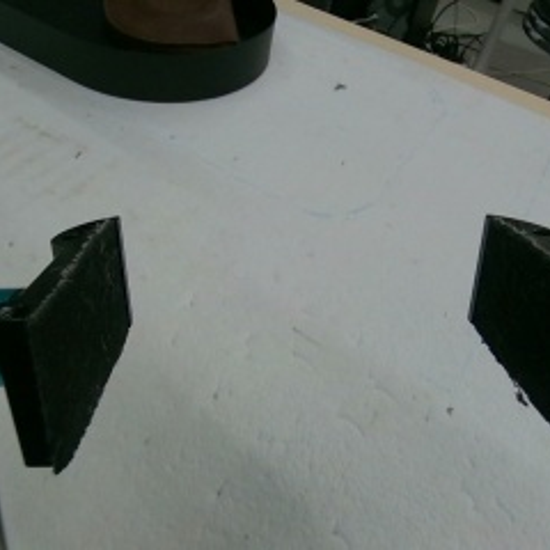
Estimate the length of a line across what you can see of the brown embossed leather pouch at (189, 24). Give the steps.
Physical size ≈ 7.7 cm
Edges: (111, 24), (234, 24)
Size in pixels = 234 − 111 = 123 px
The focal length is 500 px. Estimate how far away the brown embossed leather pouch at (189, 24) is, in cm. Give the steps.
Distance = focal length × physical size / size in pixels = 500 × 7.7 / 123 = 31.3 cm
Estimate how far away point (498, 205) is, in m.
0.271
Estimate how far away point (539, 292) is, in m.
0.092
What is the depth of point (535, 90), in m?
1.832
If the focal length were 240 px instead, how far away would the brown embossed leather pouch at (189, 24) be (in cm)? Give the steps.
Distance = focal length × physical size / size in pixels = 240 × 7.7 / 123 = 15.0 cm
